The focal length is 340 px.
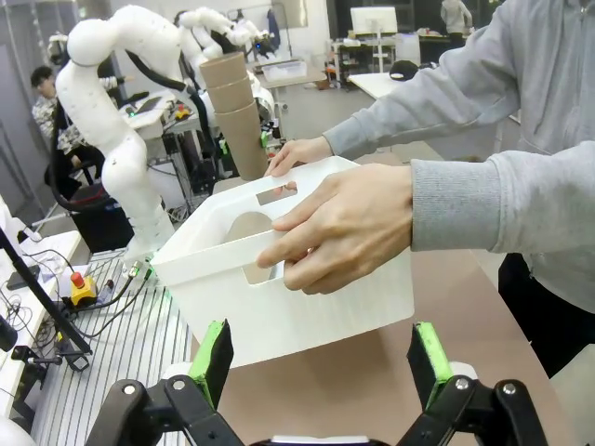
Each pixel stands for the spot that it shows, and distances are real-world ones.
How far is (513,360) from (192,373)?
565 millimetres

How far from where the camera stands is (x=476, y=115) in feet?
1.570

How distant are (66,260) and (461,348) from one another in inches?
44.07

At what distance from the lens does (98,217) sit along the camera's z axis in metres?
2.071

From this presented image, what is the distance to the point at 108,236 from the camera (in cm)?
216.0

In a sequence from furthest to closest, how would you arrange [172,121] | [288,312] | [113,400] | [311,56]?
[311,56] → [172,121] → [288,312] → [113,400]

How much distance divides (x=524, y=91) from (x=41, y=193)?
14.754ft

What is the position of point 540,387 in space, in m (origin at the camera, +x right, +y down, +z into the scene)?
(0.399, 0.253, 0.404)

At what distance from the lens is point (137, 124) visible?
211.6cm

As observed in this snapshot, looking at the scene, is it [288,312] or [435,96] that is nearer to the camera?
[288,312]

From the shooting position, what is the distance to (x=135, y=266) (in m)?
0.897

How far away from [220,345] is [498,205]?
21.9 cm

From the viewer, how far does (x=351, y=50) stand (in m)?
4.706

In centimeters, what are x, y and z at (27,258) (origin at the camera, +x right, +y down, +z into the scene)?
(-95.1, 8.6, 90.3)

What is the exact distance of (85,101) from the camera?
62.1 cm

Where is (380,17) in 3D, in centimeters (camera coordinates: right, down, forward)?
(129.2, -338.2, 433.7)

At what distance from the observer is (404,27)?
4758 mm

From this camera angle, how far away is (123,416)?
0.242 feet

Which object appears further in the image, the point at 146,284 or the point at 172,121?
the point at 172,121

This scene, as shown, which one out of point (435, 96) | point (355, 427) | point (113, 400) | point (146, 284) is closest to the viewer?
point (113, 400)

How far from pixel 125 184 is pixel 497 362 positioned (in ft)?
2.809

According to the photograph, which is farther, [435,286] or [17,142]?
[17,142]

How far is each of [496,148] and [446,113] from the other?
2.195 metres
